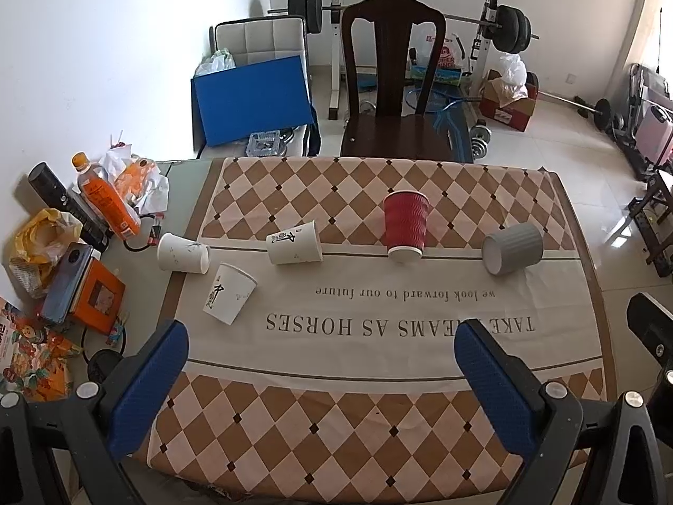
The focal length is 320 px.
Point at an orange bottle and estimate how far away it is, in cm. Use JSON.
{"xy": [93, 179], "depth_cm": 49.5}
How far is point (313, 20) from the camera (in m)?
1.618
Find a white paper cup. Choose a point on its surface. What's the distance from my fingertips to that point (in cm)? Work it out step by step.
Where the fingertips would meet: at (318, 310), depth ≈ 13.1 cm
White paper cup: at (233, 284), depth ≈ 50.5 cm
Forward = object depth - fingertip depth = 50.5 - 13.1 = 37.4 cm
Right of the fingertips ≈ -13.8 cm
Down from the fingertips ≈ 5.8 cm
Straight-line distance = √(forward² + right² + down²) = √(37.4² + (-13.8)² + 5.8²) = 40.3 cm
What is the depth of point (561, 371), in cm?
42.2
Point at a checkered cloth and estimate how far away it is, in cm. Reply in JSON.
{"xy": [265, 196], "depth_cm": 68.9}
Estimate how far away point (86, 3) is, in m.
0.463
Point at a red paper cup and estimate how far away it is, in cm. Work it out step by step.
Position in the image: (406, 208)
Opposite edges: (406, 190), (409, 260)
Apparent size = √((409 - 406)² + (260 - 190)²) = 70 px
Physical size ≈ 12.6 cm
Distance = focal length × physical size / apparent size = 320 × 12.6 / 70 = 57.6 cm
